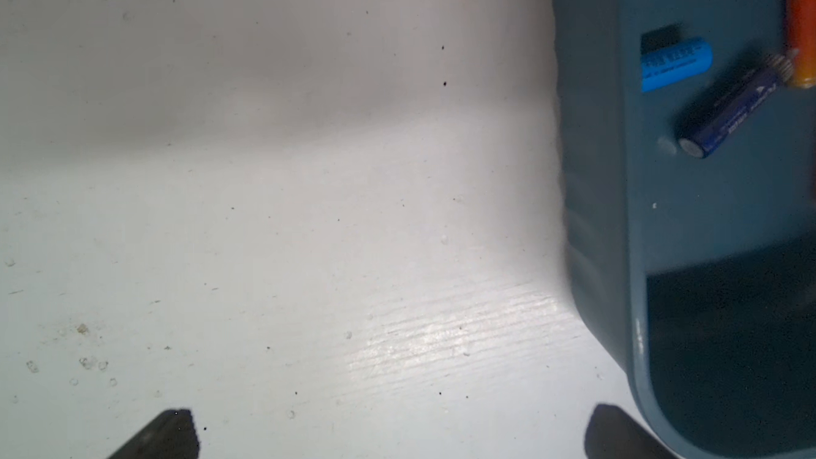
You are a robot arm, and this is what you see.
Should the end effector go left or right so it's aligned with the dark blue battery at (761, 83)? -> Right.
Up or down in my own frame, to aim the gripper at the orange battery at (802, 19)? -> Up.
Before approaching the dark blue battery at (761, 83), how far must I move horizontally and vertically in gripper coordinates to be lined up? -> Right: 6.0 in, up: 2.0 in.
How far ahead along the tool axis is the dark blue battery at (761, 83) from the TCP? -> Around 4.3 in.
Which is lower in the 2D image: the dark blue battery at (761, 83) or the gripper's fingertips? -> The gripper's fingertips.
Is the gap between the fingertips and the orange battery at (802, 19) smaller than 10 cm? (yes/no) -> No.
